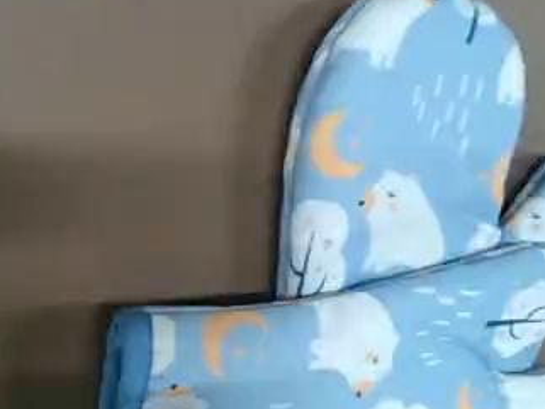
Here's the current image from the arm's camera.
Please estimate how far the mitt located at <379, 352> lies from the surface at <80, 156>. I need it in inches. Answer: 5.0 in
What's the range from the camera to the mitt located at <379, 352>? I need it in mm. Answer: 241 mm
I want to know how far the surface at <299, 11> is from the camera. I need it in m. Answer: 0.239 m
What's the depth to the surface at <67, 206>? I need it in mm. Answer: 206 mm
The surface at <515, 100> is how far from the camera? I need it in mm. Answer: 279 mm
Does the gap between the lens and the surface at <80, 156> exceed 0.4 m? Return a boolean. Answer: false
